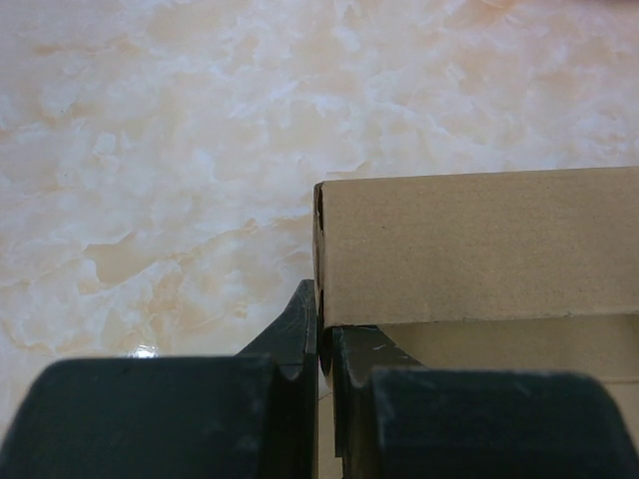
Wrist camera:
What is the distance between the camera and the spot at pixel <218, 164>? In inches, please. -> Roughly 9.7 in.
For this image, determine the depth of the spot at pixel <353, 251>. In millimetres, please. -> Roughly 109 mm.
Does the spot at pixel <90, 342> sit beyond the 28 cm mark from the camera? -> No.
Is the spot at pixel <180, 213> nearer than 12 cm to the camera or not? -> No.
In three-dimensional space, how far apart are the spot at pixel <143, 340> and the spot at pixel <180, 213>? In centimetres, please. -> Roughly 7.6 cm.
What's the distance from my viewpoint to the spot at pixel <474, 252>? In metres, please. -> Roughly 0.106 m.
